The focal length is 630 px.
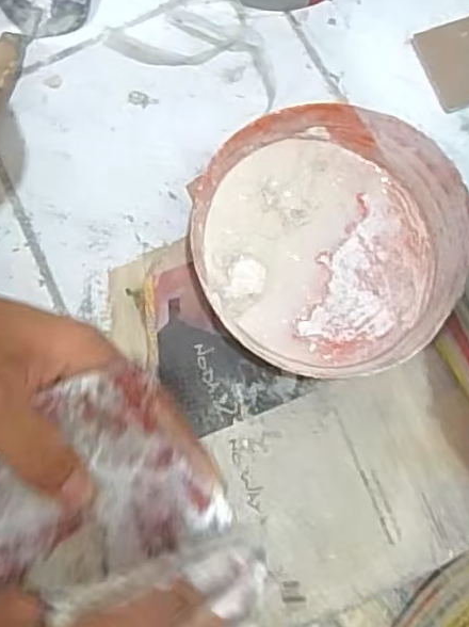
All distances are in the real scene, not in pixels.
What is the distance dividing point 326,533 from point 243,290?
0.610 feet

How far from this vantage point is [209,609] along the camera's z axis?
0.285 m

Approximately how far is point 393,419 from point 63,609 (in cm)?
32.5

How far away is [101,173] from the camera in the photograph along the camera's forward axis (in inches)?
21.85

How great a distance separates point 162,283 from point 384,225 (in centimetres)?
19.5

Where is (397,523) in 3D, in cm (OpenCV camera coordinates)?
(11.9, 14.5, 51.2)

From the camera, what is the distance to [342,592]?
0.510m

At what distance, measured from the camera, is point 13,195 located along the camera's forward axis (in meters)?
0.549

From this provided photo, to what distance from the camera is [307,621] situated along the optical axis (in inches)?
20.27

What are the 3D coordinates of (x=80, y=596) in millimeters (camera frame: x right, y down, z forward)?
(-57, 99, 260)

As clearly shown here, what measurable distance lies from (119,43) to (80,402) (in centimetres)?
40.3

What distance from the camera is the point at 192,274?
536 mm

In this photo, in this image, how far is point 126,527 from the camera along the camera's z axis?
0.299 metres

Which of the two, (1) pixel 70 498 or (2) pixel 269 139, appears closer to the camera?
(1) pixel 70 498

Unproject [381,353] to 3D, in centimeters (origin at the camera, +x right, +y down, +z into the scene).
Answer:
(11.5, 2.6, 52.1)

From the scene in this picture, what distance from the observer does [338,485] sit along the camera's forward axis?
51.9cm

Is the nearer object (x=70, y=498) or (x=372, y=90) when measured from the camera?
(x=70, y=498)

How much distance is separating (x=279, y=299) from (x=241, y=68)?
0.217m

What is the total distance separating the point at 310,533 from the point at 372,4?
462 millimetres

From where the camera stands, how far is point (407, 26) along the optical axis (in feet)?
1.857
